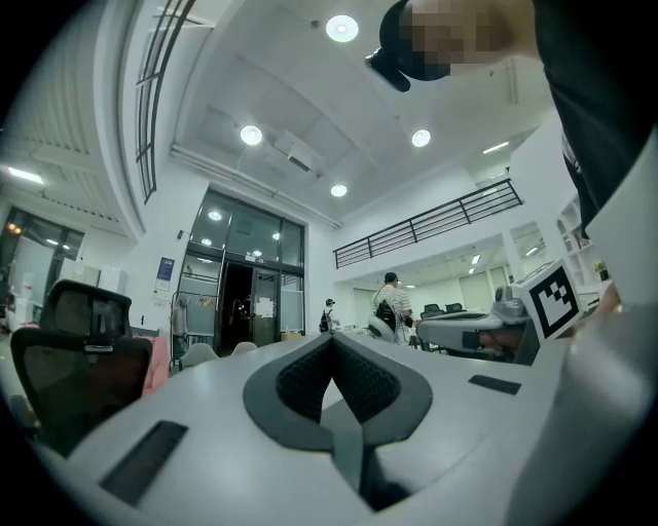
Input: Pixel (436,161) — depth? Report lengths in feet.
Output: That's 13.5 ft.
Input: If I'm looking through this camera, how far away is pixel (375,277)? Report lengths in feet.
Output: Roughly 18.4 ft.
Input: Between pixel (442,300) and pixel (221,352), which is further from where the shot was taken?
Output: Pixel (442,300) sits farther back.
